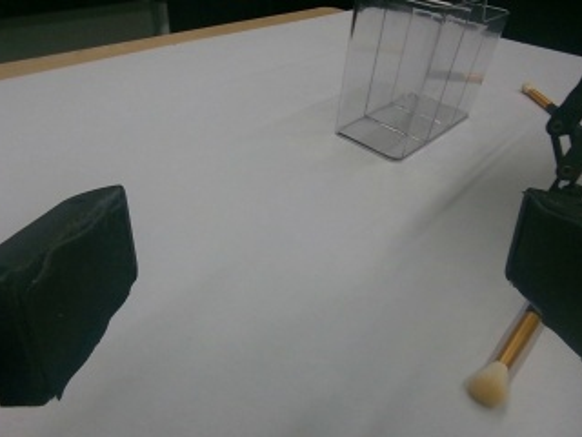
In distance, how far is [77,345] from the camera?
0.227 ft

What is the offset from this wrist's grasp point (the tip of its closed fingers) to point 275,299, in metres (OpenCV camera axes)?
(-0.018, 0.030, 0.066)

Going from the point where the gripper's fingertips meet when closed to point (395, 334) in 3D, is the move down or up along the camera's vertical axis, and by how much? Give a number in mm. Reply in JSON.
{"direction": "down", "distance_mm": 43}

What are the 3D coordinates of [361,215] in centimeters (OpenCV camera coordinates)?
(4.1, -0.2, 22.9)

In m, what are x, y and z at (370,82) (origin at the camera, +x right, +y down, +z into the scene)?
(0.054, -0.093, 0.270)

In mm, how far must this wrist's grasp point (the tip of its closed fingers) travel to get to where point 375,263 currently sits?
95

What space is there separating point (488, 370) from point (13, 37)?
1745 millimetres

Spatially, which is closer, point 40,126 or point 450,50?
point 450,50

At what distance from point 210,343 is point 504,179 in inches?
8.96

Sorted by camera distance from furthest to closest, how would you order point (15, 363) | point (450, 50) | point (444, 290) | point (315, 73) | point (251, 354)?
point (315, 73) > point (450, 50) > point (444, 290) > point (251, 354) > point (15, 363)

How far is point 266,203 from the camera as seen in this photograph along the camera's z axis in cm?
23.2

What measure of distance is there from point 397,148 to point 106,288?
9.62 inches

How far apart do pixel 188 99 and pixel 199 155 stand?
0.09 meters

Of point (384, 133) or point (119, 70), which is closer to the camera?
point (384, 133)

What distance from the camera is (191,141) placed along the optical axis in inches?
11.04

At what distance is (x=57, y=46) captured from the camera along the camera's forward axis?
1.46m

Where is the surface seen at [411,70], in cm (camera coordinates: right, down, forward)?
(7.8, -9.6, 25.4)

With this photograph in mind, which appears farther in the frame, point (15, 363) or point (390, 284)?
point (390, 284)

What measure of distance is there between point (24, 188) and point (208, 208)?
0.11 metres

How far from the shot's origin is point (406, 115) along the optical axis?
0.893ft

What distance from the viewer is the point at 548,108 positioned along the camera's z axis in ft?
1.23

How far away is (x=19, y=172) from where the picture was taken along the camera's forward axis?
0.24m

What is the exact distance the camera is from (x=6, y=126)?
0.917 feet

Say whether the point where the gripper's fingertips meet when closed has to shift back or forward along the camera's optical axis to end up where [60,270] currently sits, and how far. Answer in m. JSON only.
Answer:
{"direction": "back", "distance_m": 0.048}

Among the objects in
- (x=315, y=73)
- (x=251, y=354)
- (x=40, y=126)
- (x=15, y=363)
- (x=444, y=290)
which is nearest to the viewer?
(x=15, y=363)

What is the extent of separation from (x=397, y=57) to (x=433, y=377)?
0.20m

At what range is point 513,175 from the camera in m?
0.28
